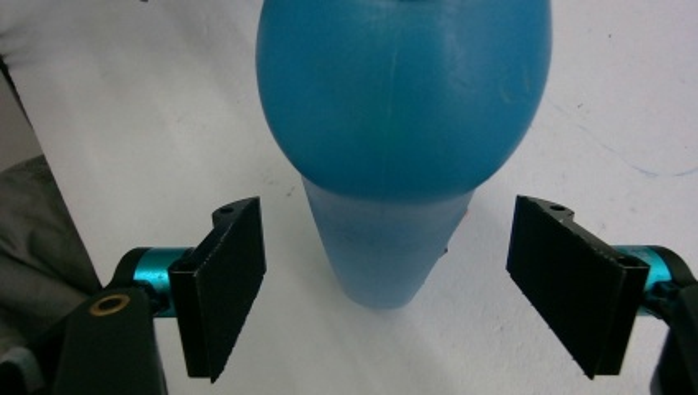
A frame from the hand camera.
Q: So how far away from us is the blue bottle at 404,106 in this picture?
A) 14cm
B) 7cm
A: B)
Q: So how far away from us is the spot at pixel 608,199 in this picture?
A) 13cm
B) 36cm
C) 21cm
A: C)
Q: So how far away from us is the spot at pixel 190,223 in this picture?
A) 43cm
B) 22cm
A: B)
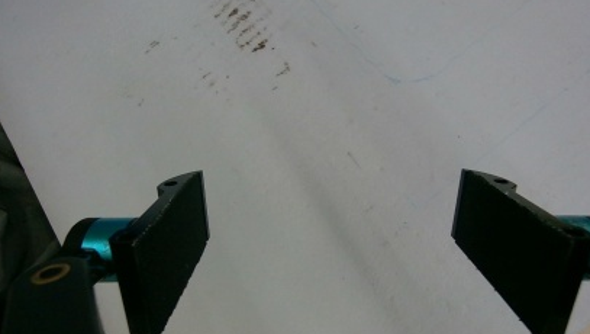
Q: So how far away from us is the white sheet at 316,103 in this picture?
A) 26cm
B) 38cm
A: A)
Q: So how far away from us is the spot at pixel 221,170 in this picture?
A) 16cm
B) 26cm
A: B)
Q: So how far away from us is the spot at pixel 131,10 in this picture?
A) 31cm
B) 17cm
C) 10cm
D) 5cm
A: A)
